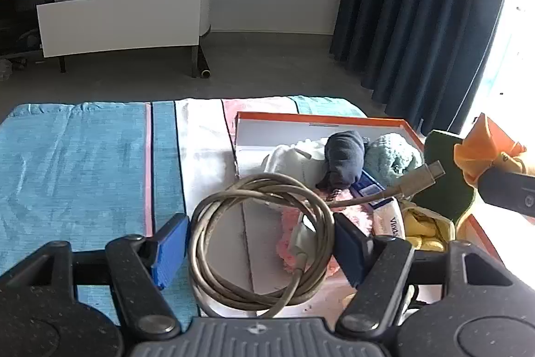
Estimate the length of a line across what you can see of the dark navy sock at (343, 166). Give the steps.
Physical size ≈ 3.7 cm
Opposite edges: (324, 162), (362, 170)
Apparent size = √((362 - 324)² + (170 - 162)²) = 39 px
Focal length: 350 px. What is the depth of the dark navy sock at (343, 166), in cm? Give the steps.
Depth = focal length · physical size / apparent size = 350 · 3.7 / 39 = 33.2 cm
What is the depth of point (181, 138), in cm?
44.4
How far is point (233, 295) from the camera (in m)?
0.13
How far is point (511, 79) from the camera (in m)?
1.60
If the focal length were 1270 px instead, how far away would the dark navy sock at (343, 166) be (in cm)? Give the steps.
Depth = focal length · physical size / apparent size = 1270 · 3.7 / 39 = 120.5 cm
